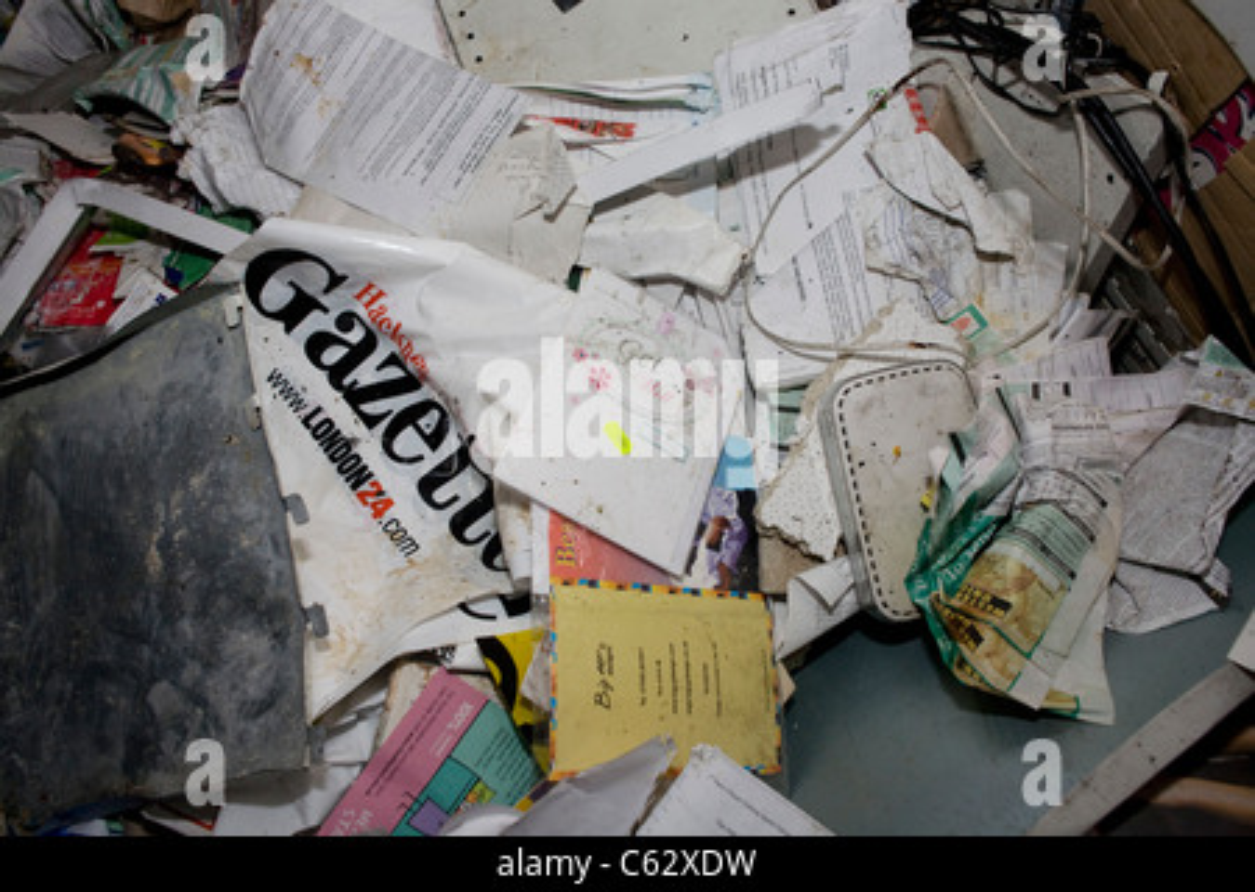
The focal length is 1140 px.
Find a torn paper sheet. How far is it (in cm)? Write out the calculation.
Position in the image: (623, 422)
Opposite edges: (623, 280), (623, 547)
Span in pixels = 547 - 280 = 267 px
True span ≈ 21.4 cm
Depth = focal length × true span / span in pixels = 1140 × 21.4 / 267 = 91.4 cm
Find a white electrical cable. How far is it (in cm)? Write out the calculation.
Position in the image: (1024, 165)
Opposite edges: (746, 310), (1181, 121)
Span in pixels = √((1181 - 746)² + (310 - 121)²) = 474 px
True span ≈ 40.1 cm
Depth = focal length × true span / span in pixels = 1140 × 40.1 / 474 = 96.4 cm
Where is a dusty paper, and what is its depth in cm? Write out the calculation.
Position in the image: (1024, 556)
Opposite edges: (1024, 703), (1027, 391)
Span in pixels = √((1027 - 1024)² + (703 - 391)²) = 312 px
True span ≈ 22.0 cm
Depth = focal length × true span / span in pixels = 1140 × 22.0 / 312 = 80.4 cm
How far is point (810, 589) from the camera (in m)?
0.878
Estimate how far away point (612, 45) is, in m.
1.066
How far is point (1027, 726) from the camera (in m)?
0.792
